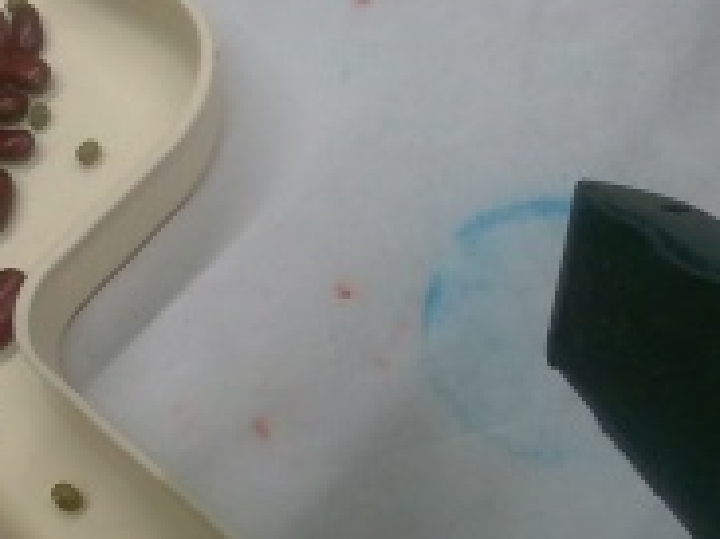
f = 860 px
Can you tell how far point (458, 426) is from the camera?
About 0.143m.

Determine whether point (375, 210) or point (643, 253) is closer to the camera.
Point (643, 253).

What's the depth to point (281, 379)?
About 0.150m.

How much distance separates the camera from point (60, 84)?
About 0.191m.

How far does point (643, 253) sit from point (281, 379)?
About 0.071m.

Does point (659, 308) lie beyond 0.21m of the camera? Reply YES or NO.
NO.

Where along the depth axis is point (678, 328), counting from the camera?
About 0.094m.

